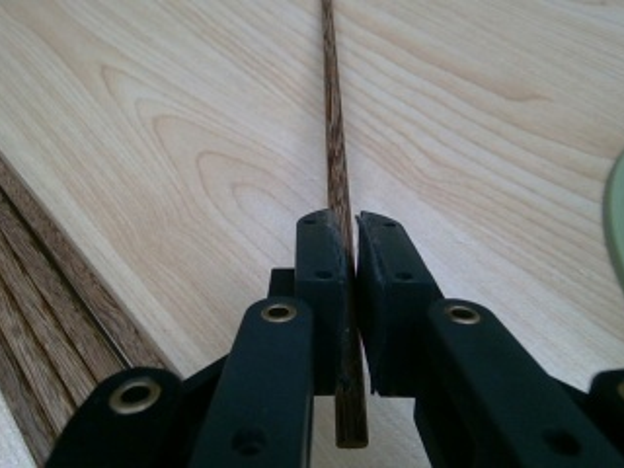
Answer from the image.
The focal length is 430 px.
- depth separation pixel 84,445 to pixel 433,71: 144 millimeters
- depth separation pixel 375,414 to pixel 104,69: 84 millimeters
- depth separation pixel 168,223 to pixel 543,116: 31 millimeters
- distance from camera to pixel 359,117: 177 millimeters
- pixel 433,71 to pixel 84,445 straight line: 194 millimeters
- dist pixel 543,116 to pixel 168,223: 158 millimeters
